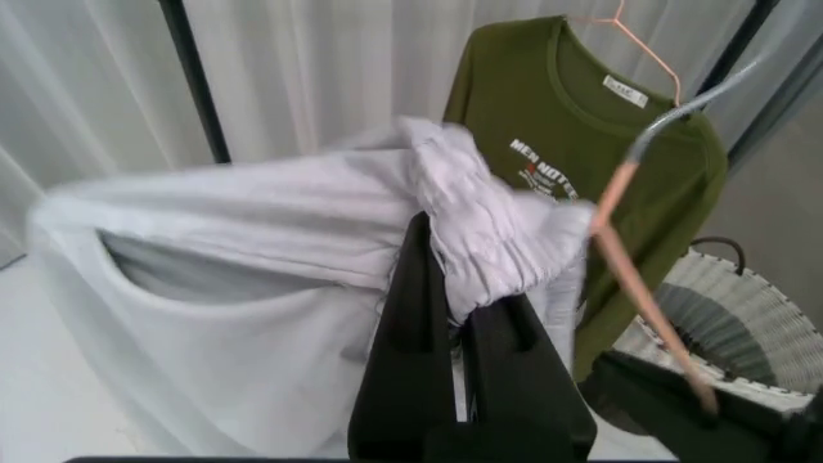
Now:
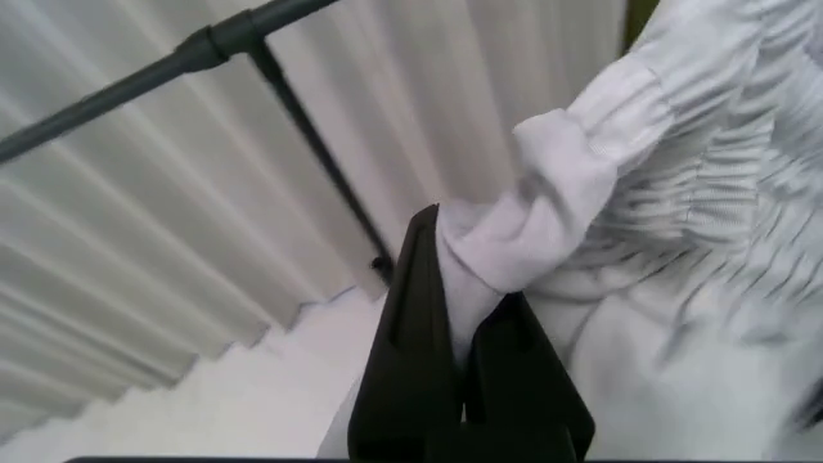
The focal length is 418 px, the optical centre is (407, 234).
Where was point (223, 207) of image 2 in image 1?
[60, 103]
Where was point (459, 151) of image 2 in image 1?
[346, 134]
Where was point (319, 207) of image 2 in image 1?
[183, 141]
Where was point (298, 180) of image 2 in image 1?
[167, 105]
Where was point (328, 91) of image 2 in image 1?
[229, 25]
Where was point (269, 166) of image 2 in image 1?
[135, 78]
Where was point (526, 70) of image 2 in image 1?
[428, 83]
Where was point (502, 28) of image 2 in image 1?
[418, 37]
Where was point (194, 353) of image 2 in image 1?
out of view
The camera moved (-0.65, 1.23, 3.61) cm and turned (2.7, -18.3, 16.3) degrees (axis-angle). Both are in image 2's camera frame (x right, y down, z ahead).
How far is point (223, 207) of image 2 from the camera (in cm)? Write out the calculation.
In image 1: (60, 103)
Lens distortion: small
Without the rotation = (60, 103) rotated by (-2.7, 18.3, -16.3) degrees = (229, 212)
Shift in x = 229 − 223 = 6 px, too small to triangulate
Depth ≈ 125.0 cm
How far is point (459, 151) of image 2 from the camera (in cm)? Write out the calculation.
In image 1: (346, 134)
Lens distortion: small
Without the rotation = (346, 134) rotated by (-2.7, 18.3, -16.3) degrees = (456, 157)
Shift in y = 157 − 151 = 6 px, too small to triangulate
Depth ≈ 129.3 cm
